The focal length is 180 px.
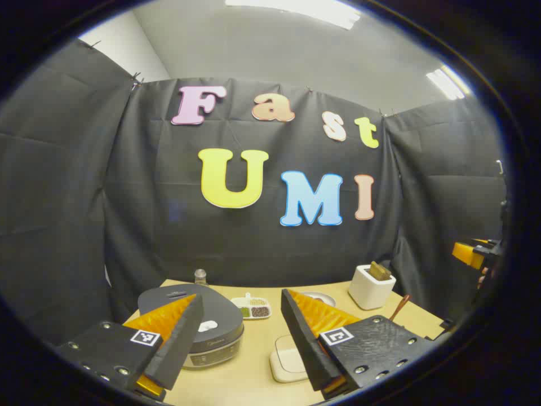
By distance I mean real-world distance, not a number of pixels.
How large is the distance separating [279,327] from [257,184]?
0.696 meters

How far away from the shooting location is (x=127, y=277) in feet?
2.115

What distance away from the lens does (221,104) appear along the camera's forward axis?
0.808 m

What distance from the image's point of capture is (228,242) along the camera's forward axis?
785mm

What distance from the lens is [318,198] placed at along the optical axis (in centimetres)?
87.4

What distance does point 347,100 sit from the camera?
3.222ft

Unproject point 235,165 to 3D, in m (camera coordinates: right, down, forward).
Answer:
(-0.160, -0.199, 0.807)

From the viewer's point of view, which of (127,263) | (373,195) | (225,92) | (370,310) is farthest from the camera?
(373,195)

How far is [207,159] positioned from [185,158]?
10.9cm

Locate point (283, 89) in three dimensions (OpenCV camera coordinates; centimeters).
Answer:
(11.1, -76.6, 87.4)

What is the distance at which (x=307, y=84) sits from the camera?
3.020 feet

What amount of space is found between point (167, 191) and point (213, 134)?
389mm

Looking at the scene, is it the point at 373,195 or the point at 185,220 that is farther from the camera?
the point at 373,195

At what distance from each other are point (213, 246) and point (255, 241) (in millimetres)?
192

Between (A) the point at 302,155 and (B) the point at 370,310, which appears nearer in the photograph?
(B) the point at 370,310

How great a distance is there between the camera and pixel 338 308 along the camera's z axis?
2.105 ft

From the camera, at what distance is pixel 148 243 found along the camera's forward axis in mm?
699
